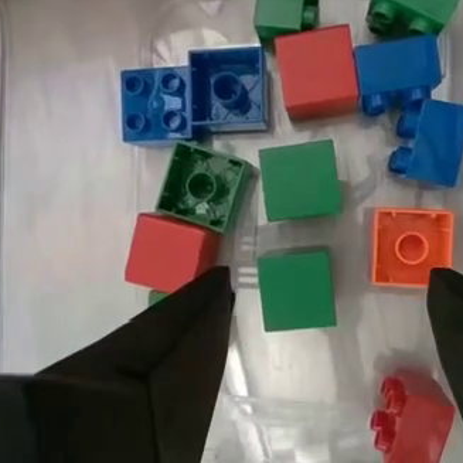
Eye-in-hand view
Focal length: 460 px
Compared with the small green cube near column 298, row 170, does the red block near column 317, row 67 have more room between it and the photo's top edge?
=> No.
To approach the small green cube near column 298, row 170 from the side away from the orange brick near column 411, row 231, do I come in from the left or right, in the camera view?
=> Left.
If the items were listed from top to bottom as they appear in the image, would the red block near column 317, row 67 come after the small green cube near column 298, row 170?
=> No.
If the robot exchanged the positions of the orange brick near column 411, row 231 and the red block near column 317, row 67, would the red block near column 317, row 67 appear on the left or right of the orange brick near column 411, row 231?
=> Right.
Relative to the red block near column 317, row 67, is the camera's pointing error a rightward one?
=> No.
